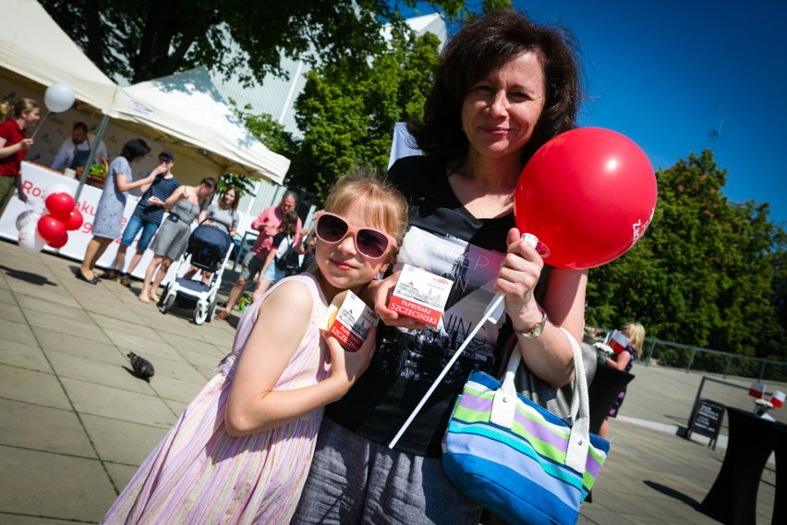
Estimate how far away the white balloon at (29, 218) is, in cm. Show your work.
Endpoints: (16, 228), (41, 213)
Actual size ~ 32.2 cm
Apparent size = sqrt((41 - 16)**2 + (228 - 213)**2) = 29 px
Focal length ~ 540 px
Distance = focal length * actual size / apparent size = 540 * 32.2 / 29 = 599.6 cm
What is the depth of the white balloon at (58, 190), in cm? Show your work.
Endpoints: (42, 196), (73, 191)
Actual size ~ 36.7 cm
Apparent size = sqrt((73 - 42)**2 + (196 - 191)**2) = 31 px
Distance = focal length * actual size / apparent size = 540 * 36.7 / 31 = 639.3 cm
